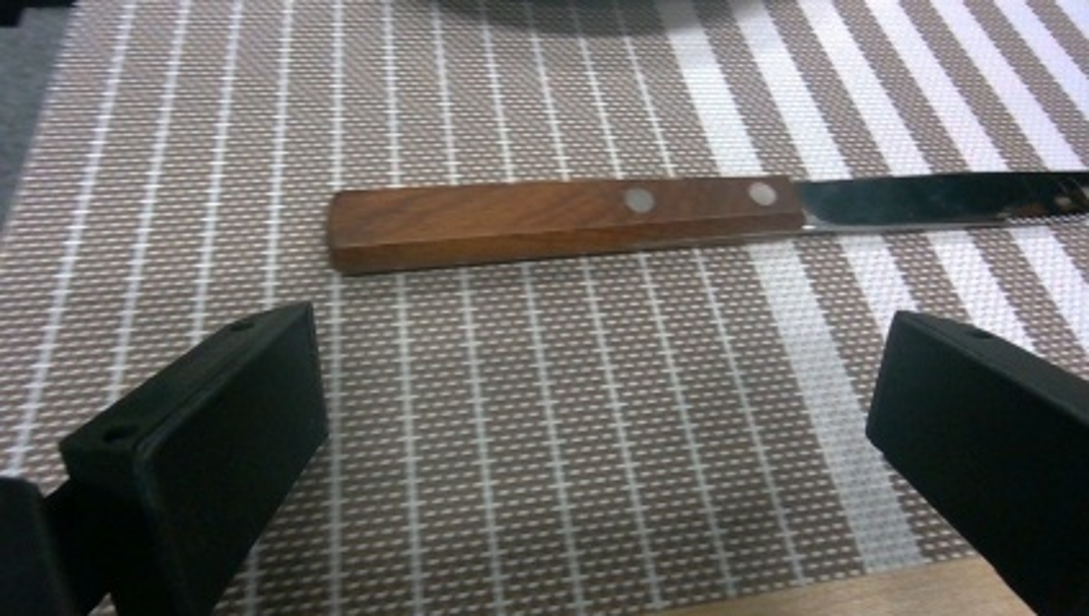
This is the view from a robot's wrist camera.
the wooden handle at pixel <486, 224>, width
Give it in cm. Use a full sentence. The width of the wooden handle at pixel <486, 224> is 1.5 cm.
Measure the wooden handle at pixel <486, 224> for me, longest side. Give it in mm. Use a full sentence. A ruler laid along the wooden handle at pixel <486, 224> would read about 100 mm.
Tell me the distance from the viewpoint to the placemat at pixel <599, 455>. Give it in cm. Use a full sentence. The camera is separated from the placemat at pixel <599, 455> by 10.1 cm.
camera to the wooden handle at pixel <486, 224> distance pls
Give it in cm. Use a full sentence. The z-distance from the camera to the wooden handle at pixel <486, 224> is 10.9 cm.
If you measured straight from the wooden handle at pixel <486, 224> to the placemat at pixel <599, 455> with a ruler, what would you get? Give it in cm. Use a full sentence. The straight-line distance between the wooden handle at pixel <486, 224> and the placemat at pixel <599, 455> is 4.9 cm.
